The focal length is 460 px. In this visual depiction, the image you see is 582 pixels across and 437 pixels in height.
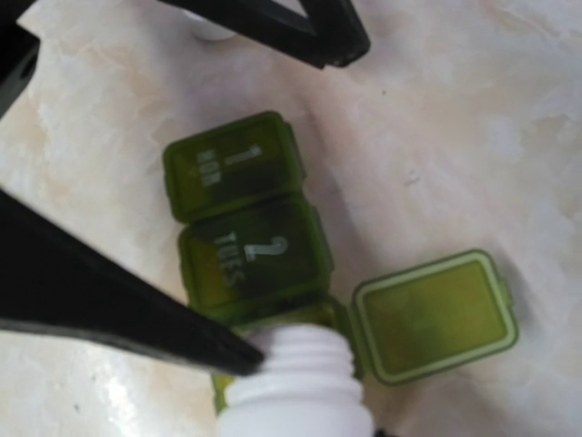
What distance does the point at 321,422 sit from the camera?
3.16 inches

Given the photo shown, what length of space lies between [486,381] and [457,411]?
12 millimetres

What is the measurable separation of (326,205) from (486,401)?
0.080 m

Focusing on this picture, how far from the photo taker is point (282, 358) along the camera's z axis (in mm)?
89

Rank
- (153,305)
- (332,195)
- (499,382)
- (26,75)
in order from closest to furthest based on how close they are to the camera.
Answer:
1. (153,305)
2. (26,75)
3. (499,382)
4. (332,195)

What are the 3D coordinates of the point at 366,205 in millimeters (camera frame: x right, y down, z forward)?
(27, -4, 152)

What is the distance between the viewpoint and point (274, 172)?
13.4cm

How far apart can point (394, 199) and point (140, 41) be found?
5.13 inches

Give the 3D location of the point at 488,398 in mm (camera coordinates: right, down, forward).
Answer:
(60, 53, 126)

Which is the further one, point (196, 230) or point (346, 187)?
point (346, 187)

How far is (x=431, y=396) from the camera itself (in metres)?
0.129

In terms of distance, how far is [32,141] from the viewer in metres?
0.185

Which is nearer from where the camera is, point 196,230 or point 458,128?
point 196,230

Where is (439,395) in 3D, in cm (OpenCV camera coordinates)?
(4.5, 5.2, 12.9)

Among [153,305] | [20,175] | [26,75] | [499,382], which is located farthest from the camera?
[20,175]

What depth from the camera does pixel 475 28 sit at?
169mm

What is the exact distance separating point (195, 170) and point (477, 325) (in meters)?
0.092

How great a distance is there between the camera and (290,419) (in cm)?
8.0

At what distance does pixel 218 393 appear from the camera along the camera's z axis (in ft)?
0.394

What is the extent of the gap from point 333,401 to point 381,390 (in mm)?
55

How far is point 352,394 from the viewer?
0.089 meters

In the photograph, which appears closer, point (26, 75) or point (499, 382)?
point (26, 75)

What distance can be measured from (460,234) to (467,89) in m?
0.056
